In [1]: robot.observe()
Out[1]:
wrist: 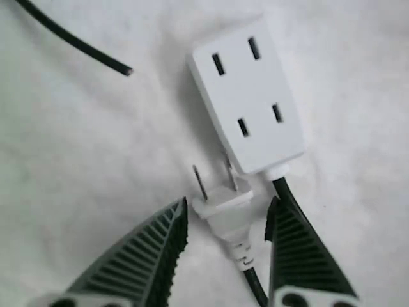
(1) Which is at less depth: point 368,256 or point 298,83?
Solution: point 298,83
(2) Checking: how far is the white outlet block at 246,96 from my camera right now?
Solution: approx. 0.098 m
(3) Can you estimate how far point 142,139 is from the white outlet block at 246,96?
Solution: approx. 0.044 m
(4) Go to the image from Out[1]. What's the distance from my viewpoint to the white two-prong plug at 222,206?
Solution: approx. 0.116 m
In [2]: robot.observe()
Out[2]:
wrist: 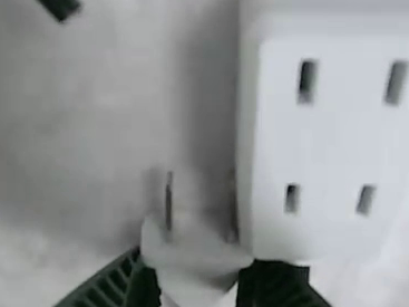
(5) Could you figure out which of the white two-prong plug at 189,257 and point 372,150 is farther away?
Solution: the white two-prong plug at 189,257
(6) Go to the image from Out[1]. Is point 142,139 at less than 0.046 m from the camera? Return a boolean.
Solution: false
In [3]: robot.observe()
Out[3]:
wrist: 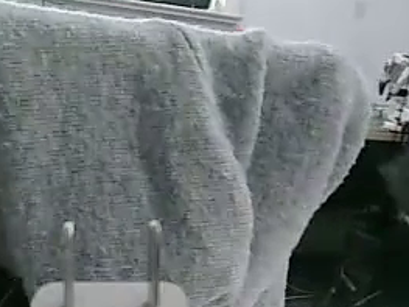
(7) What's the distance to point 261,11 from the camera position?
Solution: approx. 2.688 m
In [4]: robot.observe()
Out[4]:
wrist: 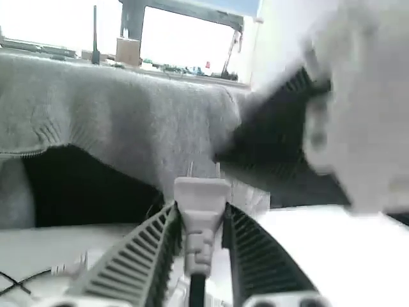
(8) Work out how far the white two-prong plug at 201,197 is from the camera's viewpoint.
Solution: approx. 0.121 m
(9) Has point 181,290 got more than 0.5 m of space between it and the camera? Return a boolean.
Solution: false
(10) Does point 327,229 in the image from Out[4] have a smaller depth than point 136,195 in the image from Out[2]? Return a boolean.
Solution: false
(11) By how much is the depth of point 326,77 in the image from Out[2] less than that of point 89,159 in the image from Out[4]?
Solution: 0.343 m
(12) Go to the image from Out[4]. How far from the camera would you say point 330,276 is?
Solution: approx. 0.421 m
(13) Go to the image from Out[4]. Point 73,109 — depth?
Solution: approx. 0.359 m
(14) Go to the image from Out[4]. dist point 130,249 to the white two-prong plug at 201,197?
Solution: approx. 0.037 m
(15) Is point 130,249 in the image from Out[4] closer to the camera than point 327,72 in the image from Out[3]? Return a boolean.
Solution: true
